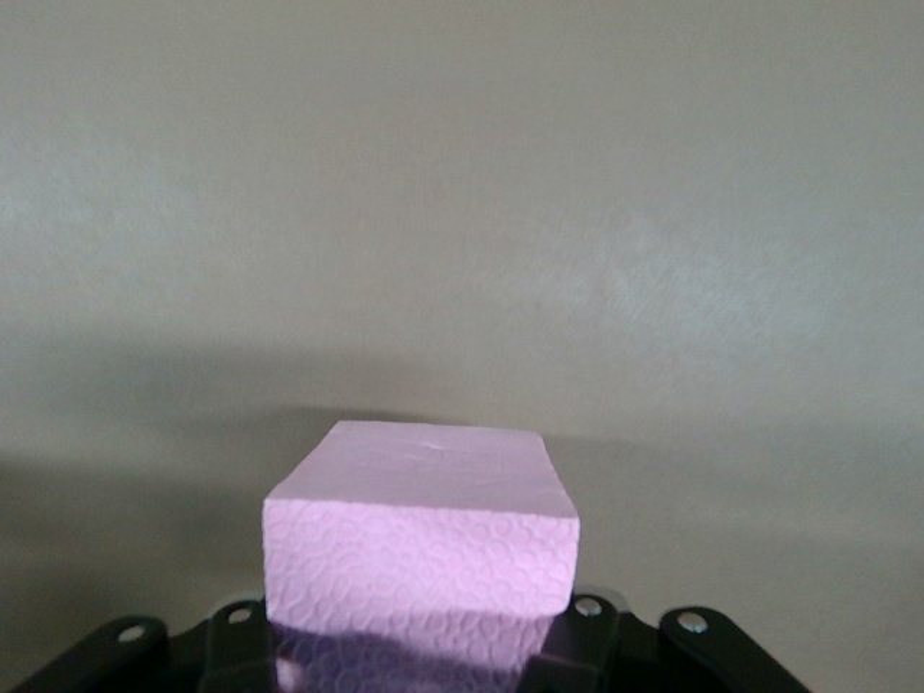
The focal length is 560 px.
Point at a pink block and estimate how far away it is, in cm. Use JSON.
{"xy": [419, 534], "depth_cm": 10.4}
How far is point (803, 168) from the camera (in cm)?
24.0
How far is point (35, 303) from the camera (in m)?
0.23
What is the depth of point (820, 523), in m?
0.24
